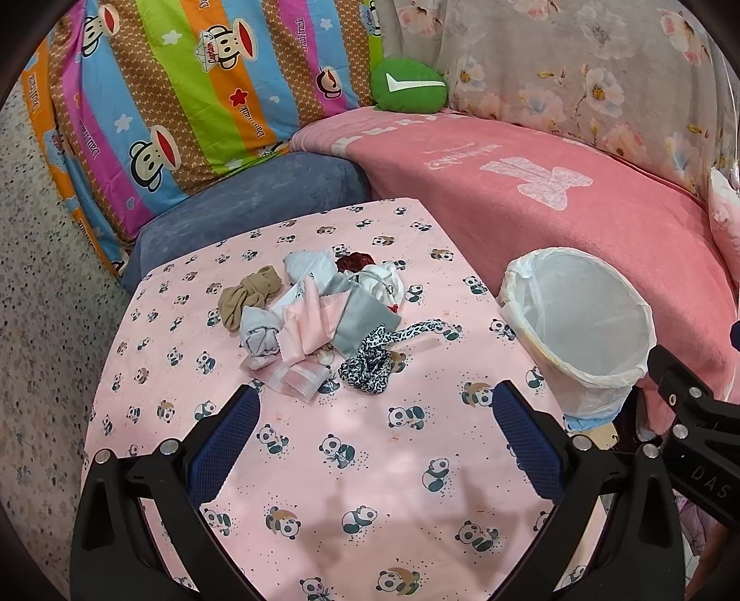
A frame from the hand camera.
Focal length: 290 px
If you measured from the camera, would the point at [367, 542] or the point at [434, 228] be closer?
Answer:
point at [367, 542]
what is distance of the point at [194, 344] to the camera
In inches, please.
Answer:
13.6
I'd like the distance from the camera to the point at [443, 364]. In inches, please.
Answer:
11.4
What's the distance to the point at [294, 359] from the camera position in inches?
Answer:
11.4
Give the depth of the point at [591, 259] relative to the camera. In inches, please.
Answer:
14.2
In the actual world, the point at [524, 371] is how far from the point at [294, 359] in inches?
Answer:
9.7
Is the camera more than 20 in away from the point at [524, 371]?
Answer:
no
